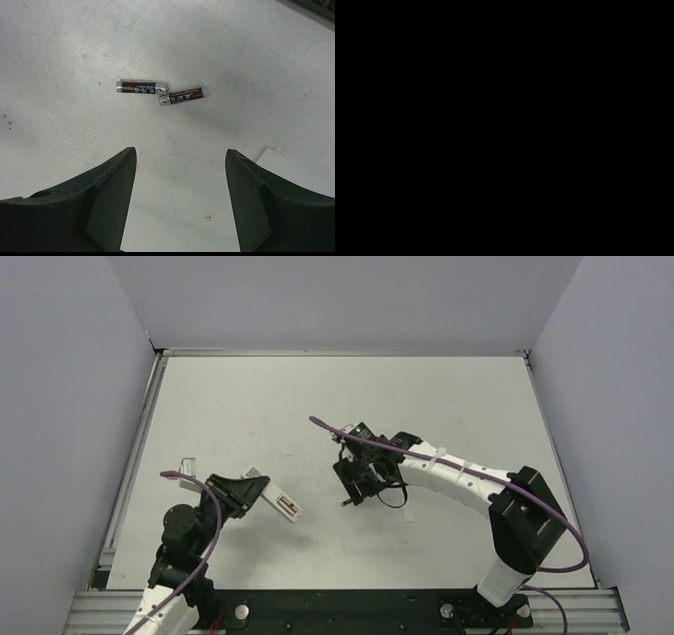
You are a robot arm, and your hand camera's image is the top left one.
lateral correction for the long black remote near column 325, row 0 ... right
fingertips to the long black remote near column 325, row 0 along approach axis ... 8.0 cm
